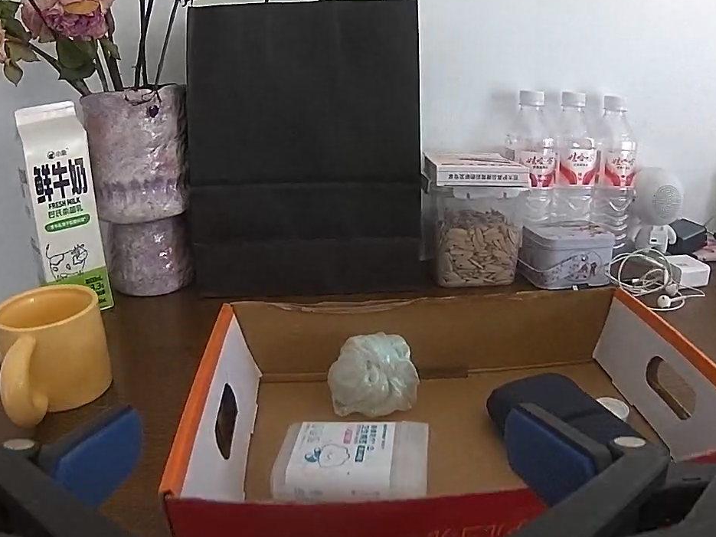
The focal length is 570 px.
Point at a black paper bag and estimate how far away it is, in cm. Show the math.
Position in the image: (305, 148)
Endpoints: (187, 110), (419, 107)
Size in pixels = √((419 − 187)² + (110 − 107)²) = 232 px
Real size ≈ 24.9 cm
Distance from the camera = focal length × real size ÷ size in pixels = 570 × 24.9 ÷ 232 = 61.2 cm
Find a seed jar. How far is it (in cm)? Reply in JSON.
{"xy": [478, 233], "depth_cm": 62.7}
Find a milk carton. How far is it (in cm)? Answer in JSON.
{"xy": [64, 206], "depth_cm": 55.8}
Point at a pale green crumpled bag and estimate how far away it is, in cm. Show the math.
Position in the image: (374, 374)
Endpoints: (328, 386), (414, 365)
Size in pixels = √((414 − 328)² + (386 − 365)²) = 89 px
Real size ≈ 6.3 cm
Distance from the camera = focal length × real size ÷ size in pixels = 570 × 6.3 ÷ 89 = 40.3 cm
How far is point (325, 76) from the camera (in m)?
0.58
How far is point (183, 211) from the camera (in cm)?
64.8
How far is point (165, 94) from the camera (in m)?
0.58
